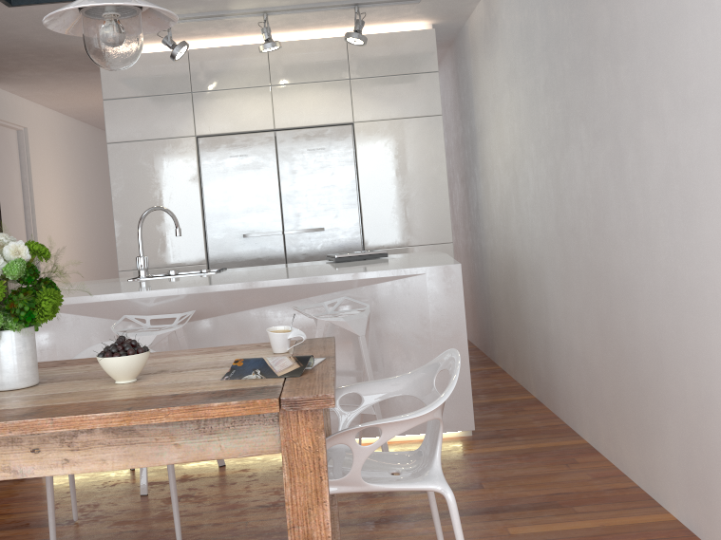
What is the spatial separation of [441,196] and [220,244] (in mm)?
1610

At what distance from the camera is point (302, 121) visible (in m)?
5.95

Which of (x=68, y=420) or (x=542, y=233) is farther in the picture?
(x=542, y=233)

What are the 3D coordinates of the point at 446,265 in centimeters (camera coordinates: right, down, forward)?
(42, -2, 412)

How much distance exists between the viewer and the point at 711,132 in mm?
2408

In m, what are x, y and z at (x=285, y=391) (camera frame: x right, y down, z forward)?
(-0.18, 0.29, 2.00)

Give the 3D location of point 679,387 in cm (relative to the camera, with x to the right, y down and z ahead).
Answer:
(106, 39, 283)

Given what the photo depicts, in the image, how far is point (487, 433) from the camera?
4.29 metres

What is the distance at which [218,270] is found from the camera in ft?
15.4

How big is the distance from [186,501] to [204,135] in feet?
10.1

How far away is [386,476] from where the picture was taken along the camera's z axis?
2.48m

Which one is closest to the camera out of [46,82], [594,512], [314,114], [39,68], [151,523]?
[594,512]

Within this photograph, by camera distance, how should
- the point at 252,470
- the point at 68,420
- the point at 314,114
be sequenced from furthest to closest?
1. the point at 314,114
2. the point at 252,470
3. the point at 68,420

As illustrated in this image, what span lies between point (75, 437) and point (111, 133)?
4.31 m

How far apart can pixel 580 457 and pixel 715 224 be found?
5.34 feet

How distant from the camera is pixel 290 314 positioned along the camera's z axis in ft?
13.7

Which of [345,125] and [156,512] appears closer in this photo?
[156,512]

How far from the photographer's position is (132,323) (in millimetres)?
4165

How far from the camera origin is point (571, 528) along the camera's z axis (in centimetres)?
296

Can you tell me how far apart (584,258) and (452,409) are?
3.26 feet

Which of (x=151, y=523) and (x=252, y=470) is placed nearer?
(x=151, y=523)

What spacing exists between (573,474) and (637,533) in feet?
2.22

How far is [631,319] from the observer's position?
3.23 m
